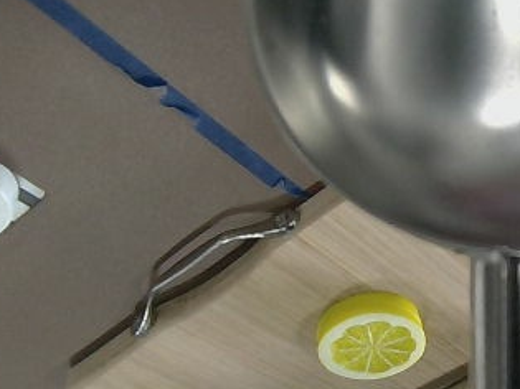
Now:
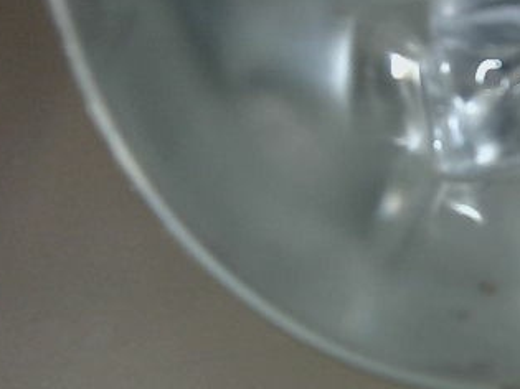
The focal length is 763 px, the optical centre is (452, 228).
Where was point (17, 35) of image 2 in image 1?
out of view
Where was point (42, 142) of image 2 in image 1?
out of view
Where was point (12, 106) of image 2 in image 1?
out of view
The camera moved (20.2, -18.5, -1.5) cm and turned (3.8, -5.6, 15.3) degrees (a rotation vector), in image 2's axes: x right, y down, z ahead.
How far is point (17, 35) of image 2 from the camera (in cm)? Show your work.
Same point in image 1: out of view, so can't triangulate
Depth by eye ≈ 23.7 cm
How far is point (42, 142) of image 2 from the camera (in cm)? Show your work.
Same point in image 1: out of view, so can't triangulate
Depth by eye ≈ 25.9 cm
